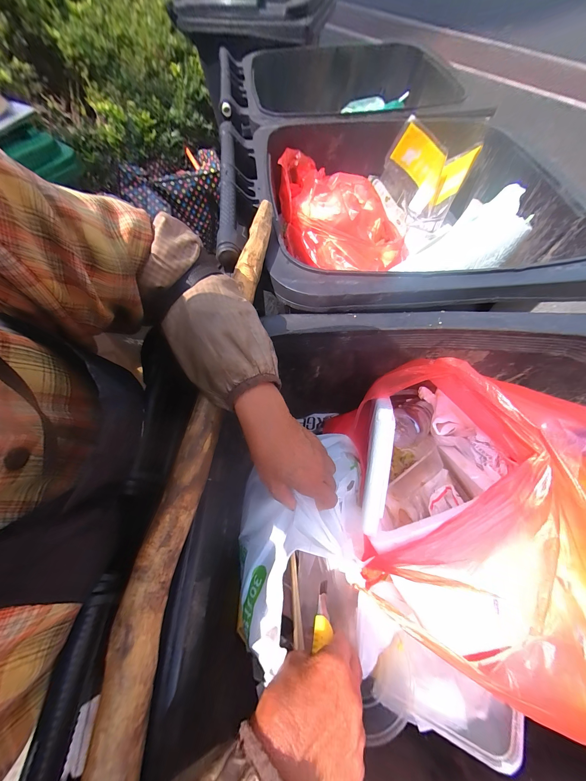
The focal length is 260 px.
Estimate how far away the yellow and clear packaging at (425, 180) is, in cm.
66.5
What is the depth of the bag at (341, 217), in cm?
60.6
